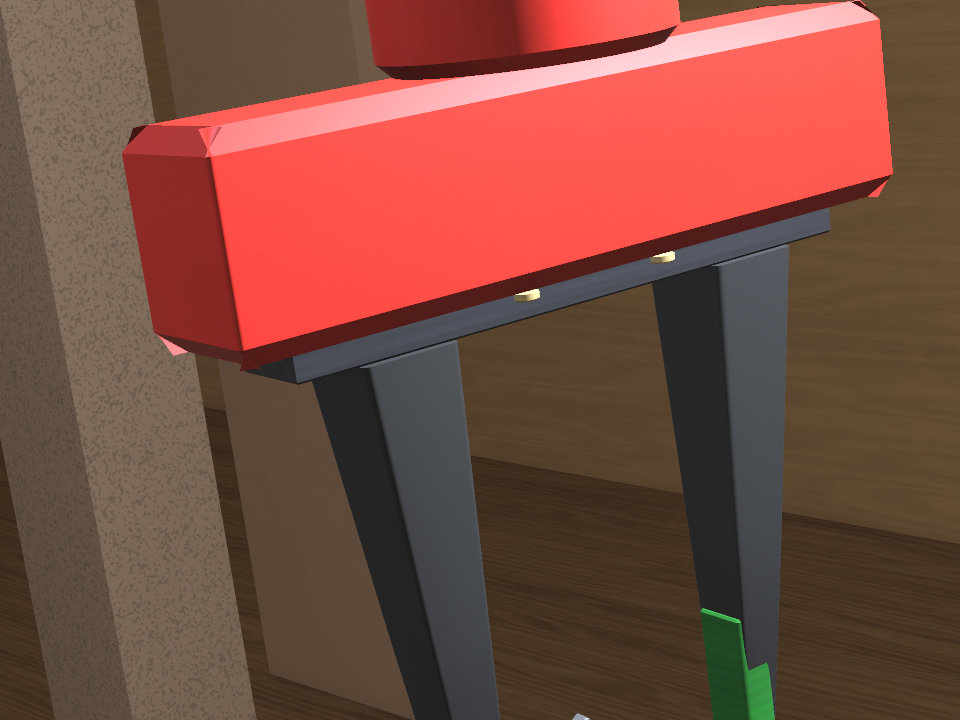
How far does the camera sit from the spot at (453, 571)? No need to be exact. 358mm
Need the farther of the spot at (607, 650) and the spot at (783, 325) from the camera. the spot at (607, 650)
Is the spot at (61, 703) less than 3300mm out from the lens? yes
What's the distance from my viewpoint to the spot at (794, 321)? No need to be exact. 3286mm
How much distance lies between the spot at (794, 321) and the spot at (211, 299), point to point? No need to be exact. 3024mm
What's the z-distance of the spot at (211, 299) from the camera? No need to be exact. 321mm
